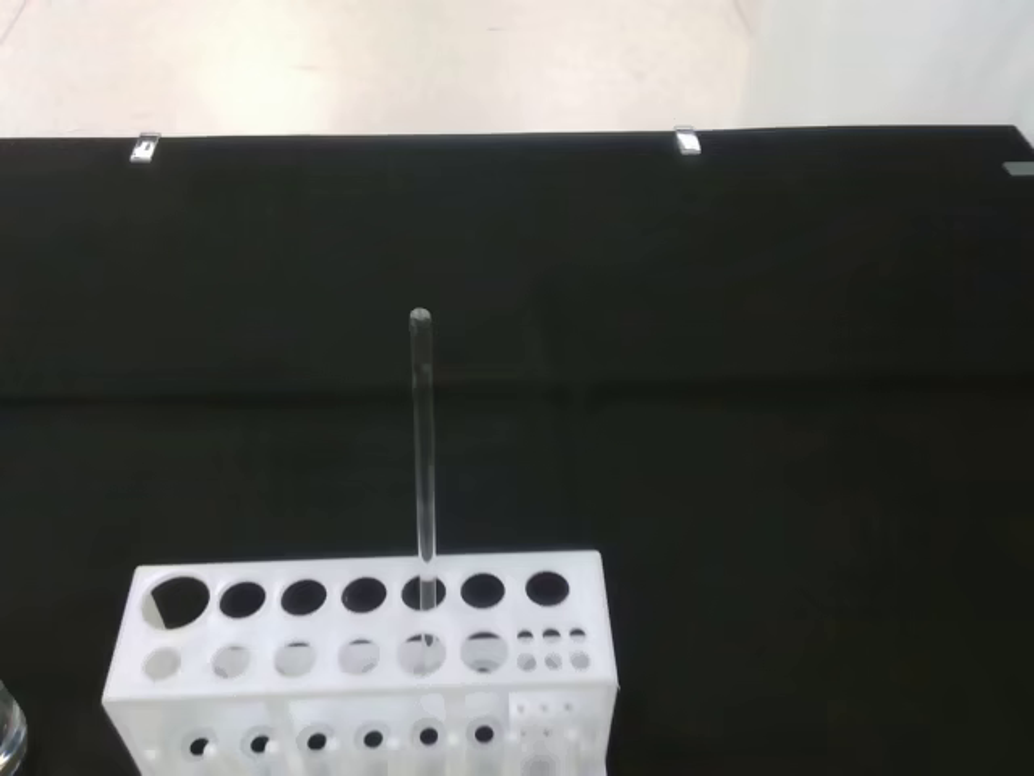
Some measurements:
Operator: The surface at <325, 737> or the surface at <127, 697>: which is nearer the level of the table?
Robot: It's the surface at <325, 737>.
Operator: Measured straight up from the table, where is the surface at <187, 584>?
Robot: It's 75 millimetres up.
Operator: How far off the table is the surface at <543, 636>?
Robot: It's 87 millimetres up.
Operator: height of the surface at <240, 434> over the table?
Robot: Its height is 0 millimetres.
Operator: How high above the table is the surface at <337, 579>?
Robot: It's 88 millimetres up.
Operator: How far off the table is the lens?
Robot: It's 495 millimetres up.
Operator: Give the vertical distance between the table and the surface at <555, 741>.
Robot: It's 20 millimetres up.
